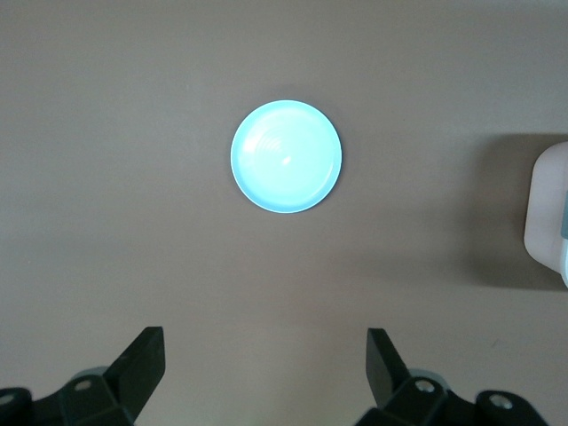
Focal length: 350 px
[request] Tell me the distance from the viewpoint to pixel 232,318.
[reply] 64 cm
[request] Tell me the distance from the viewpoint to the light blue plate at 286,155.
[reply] 58 cm
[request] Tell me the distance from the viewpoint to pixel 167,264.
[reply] 64 cm
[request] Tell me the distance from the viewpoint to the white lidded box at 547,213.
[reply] 49 cm
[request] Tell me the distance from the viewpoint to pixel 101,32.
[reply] 59 cm
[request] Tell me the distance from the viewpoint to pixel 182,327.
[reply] 65 cm
